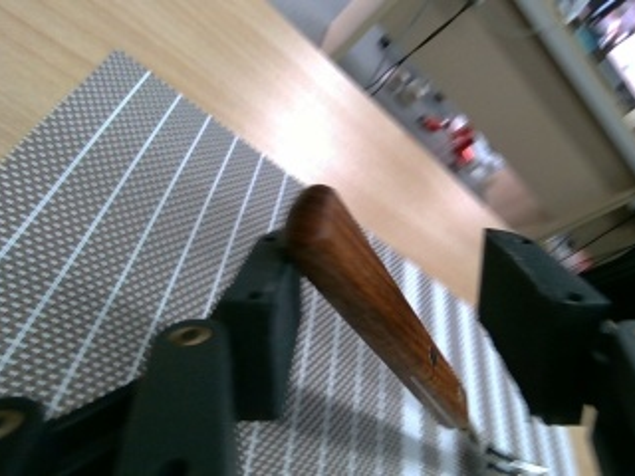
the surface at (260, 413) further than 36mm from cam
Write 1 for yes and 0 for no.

1

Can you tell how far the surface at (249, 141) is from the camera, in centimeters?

Roughly 18.7cm.

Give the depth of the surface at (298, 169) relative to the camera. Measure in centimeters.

Maybe 20.0cm.

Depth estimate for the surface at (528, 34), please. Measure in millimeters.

It's 1272mm away.

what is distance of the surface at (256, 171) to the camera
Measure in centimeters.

Its depth is about 18.1cm.

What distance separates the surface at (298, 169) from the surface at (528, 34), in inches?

Best guess: 54.9in.

